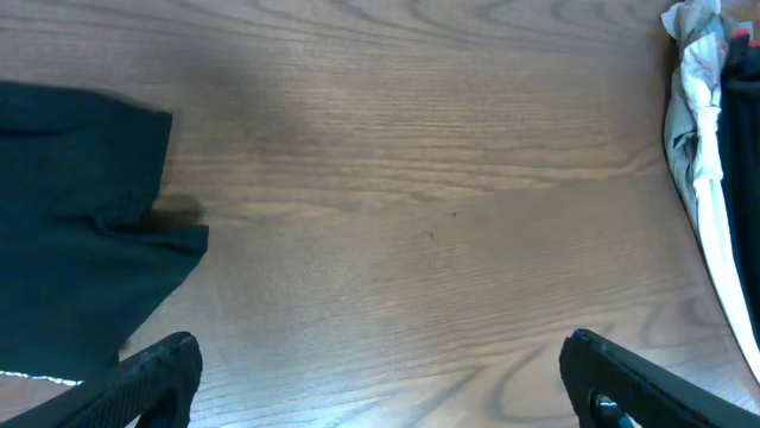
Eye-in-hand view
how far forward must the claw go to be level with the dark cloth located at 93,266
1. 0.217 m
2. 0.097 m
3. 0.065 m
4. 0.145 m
4
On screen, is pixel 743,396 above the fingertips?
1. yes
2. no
2
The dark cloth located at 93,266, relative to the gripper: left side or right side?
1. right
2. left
2
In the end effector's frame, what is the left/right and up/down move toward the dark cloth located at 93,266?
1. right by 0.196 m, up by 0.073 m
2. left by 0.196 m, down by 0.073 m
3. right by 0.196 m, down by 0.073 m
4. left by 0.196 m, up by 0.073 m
2
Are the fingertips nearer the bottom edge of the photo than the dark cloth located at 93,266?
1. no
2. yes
2
